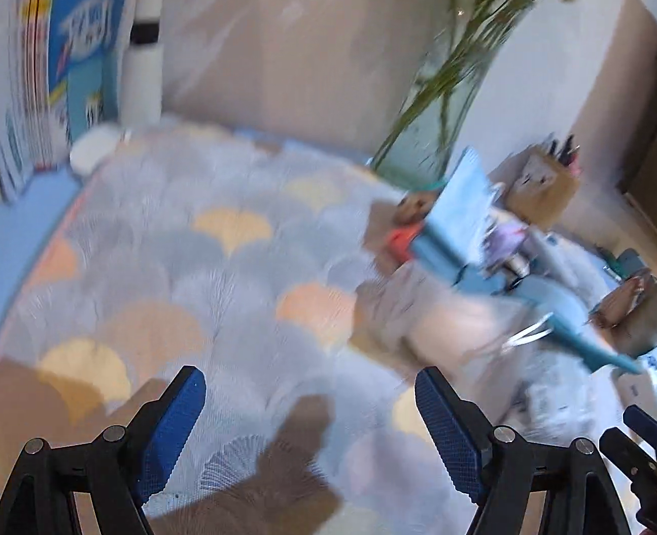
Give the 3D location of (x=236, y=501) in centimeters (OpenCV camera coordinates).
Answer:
(-3.7, 9.7, 9.9)

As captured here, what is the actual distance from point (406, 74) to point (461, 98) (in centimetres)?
7.6

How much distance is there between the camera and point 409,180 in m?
0.353

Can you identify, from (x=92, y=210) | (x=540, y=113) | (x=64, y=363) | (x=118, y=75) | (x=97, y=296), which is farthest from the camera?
(x=540, y=113)

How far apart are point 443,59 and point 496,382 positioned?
300mm

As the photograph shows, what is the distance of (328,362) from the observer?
163mm

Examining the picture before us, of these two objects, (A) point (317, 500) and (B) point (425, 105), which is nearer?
(A) point (317, 500)

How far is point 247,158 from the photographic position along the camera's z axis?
11.28 inches

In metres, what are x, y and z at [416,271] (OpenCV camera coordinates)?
(0.053, 0.002, 0.183)

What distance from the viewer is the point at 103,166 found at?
0.682ft

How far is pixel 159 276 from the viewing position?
166 mm

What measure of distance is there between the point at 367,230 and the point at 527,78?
1.156 ft

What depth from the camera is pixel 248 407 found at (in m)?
0.132

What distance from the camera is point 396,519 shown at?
10.9 cm

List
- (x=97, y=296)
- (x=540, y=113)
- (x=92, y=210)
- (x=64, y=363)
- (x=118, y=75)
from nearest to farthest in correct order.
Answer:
(x=64, y=363) → (x=97, y=296) → (x=92, y=210) → (x=118, y=75) → (x=540, y=113)

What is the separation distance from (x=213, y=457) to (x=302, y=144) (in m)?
0.345

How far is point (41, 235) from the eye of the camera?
0.498 feet

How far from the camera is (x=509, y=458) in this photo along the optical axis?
0.193 feet

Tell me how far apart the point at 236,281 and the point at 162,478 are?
131 millimetres

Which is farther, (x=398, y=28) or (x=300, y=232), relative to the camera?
(x=398, y=28)

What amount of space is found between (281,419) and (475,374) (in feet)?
0.385

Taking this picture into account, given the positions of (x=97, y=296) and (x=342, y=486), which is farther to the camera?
(x=97, y=296)

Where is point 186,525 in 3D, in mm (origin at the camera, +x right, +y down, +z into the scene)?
(-56, 104, 84)
